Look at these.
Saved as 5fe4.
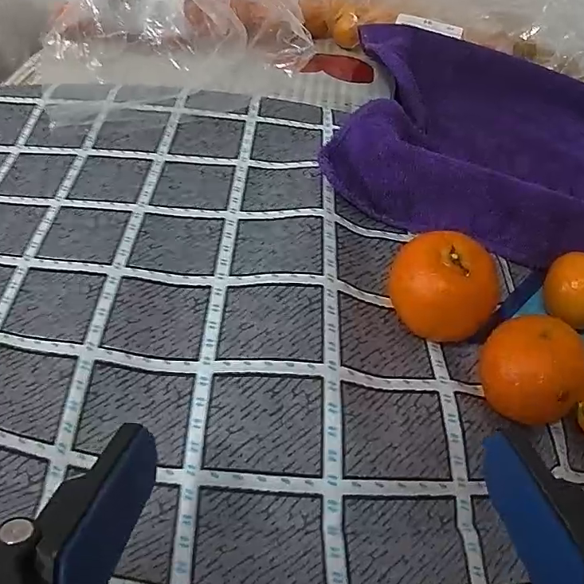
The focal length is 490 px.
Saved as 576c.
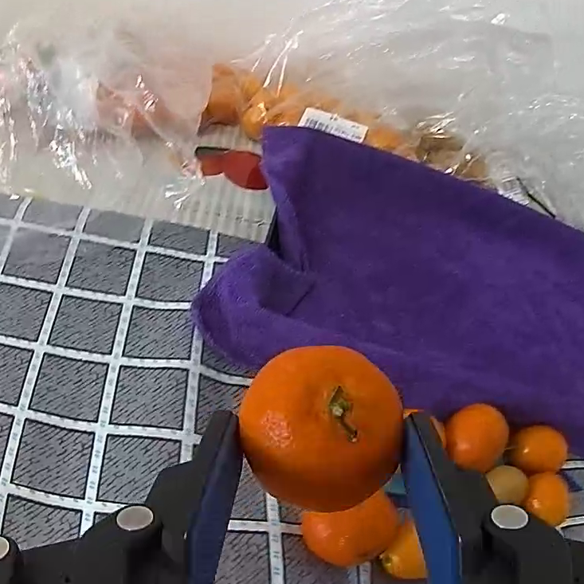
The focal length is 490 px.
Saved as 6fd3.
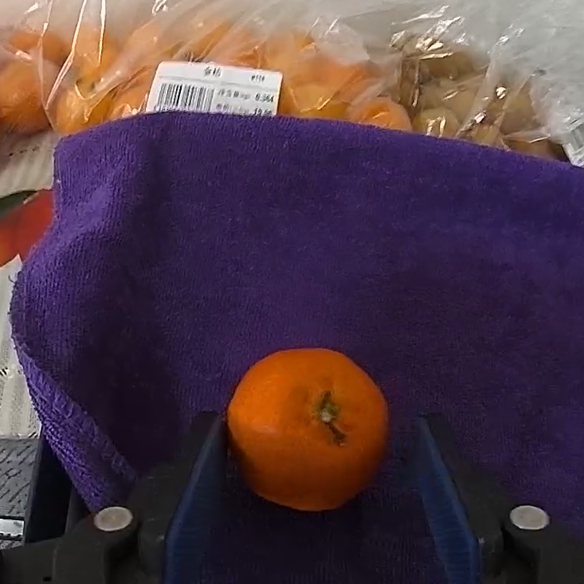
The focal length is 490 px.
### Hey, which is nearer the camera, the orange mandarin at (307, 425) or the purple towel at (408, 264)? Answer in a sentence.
In this photo, of the orange mandarin at (307, 425) and the purple towel at (408, 264), the one closer to the camera is the orange mandarin.

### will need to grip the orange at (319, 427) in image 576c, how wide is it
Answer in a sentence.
From the image, the width of the orange at (319, 427) in image 576c is estimated at 1.5 in.

